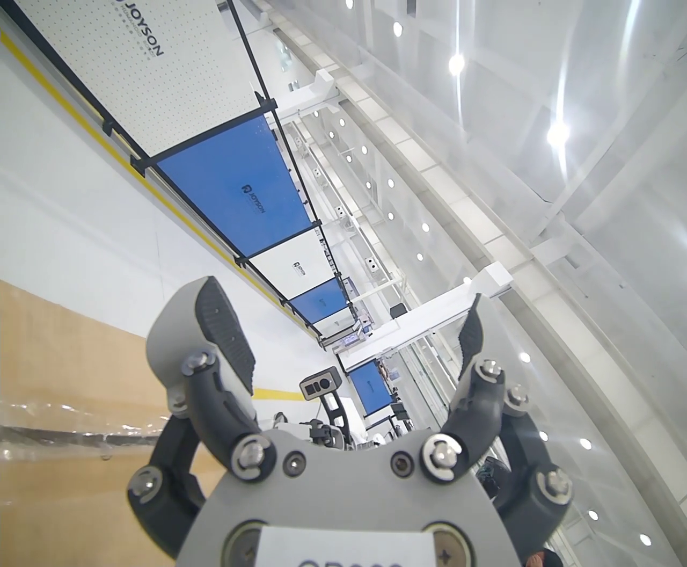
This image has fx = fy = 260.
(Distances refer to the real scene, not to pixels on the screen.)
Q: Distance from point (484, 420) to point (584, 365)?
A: The 3D distance between point (584, 365) and point (484, 420) comes to 27.9 feet.
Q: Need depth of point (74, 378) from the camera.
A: In this image, the depth of point (74, 378) is roughly 0.6 feet.
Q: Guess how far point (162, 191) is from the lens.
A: Seen from the camera, point (162, 191) lies at a depth of 6.8 feet.
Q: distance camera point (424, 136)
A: The range from the camera to point (424, 136) is 27.4 feet.
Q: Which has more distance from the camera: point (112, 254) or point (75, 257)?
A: Of point (75, 257) and point (112, 254), the more distant from the viewpoint is point (112, 254).
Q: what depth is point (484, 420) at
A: The camera is separated from point (484, 420) by 0.2 feet.
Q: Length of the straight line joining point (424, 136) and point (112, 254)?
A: The actual distance between point (424, 136) and point (112, 254) is close to 30.3 feet.
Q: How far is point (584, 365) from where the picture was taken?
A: Point (584, 365) sits 19.7 feet from the camera.
